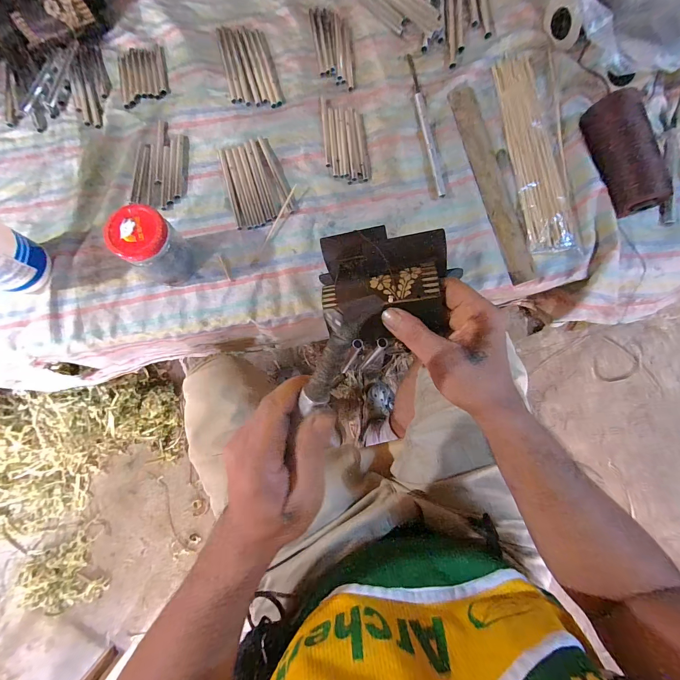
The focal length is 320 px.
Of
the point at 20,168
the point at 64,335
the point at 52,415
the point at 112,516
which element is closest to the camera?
the point at 64,335

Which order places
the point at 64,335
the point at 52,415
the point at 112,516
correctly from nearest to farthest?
the point at 64,335
the point at 52,415
the point at 112,516

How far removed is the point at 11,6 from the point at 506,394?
794mm

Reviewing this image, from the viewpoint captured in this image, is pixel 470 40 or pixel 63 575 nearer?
pixel 470 40

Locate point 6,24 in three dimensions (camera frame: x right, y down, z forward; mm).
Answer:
(-471, -445, 452)

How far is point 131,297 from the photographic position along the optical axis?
0.43m

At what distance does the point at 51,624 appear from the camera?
83.5cm

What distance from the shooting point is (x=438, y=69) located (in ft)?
1.59

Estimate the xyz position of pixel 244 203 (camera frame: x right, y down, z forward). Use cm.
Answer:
(-13.5, -19.3, 45.3)

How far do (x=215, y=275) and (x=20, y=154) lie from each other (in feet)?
1.16

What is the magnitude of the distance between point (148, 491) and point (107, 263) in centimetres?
73.1

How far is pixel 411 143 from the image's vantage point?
1.536ft

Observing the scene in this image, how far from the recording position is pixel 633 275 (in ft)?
1.45

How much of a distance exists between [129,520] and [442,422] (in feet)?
3.04

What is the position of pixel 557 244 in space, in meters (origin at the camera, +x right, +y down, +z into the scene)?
(0.296, -0.131, 0.437)

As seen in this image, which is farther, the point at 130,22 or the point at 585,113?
the point at 130,22

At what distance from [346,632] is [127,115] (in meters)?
0.68

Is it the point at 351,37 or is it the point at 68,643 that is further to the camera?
the point at 68,643

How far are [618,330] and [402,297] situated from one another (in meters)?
0.87

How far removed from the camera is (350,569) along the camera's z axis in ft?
1.28

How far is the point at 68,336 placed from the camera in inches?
16.64

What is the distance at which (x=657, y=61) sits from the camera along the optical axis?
0.41 m

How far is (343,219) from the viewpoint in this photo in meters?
0.45
